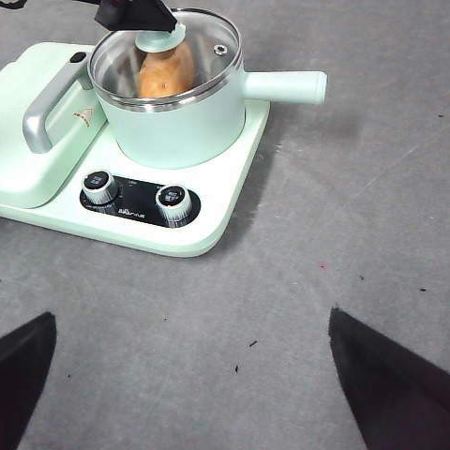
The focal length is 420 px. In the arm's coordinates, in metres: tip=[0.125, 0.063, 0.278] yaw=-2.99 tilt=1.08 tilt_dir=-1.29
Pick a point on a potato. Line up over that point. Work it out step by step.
Potato: at (164, 74)
Spot straight below the gripper: below the image
Offset right in the image ≈ -0.055 m
Offset up in the image ≈ 0.328 m
Image right, in the arm's axes = (cos(yaw), sin(yaw)) = (cos(-2.99), sin(-2.99)) = (-0.989, -0.151)
Image up, in the arm's axes = (-sin(yaw), cos(yaw)) = (0.151, -0.989)
Move = offset right × image right + offset up × image up = -0.055 × (-0.989, -0.151) + 0.328 × (0.151, -0.989) = (0.104, -0.316) m
Target = tip + move = (0.125, 0.063) + (0.104, -0.316) = (0.229, -0.253) m
Length of the move = √(0.104² + (-0.316)²) = 0.333 m
Lined up before moving (within 0.02 m)? 0.333 ≥ 0.02, so no
